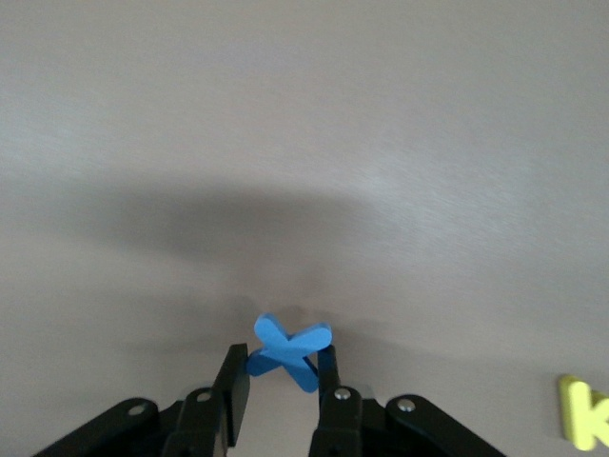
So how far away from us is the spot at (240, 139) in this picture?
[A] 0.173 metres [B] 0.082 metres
[A] 0.173 metres
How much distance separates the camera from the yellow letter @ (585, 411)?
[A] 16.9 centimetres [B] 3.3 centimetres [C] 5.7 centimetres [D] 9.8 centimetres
[A] 16.9 centimetres
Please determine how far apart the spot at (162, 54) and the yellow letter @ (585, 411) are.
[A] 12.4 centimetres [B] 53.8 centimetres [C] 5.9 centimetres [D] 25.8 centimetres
[D] 25.8 centimetres
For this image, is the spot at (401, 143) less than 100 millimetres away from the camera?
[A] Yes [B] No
[B] No
